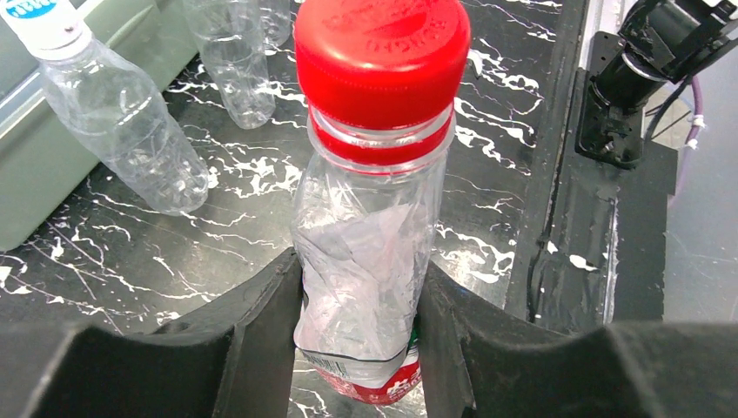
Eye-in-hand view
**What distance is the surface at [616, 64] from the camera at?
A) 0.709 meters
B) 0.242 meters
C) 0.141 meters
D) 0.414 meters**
D

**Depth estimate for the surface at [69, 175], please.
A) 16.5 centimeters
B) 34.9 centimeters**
B

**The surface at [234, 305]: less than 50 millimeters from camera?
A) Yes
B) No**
B

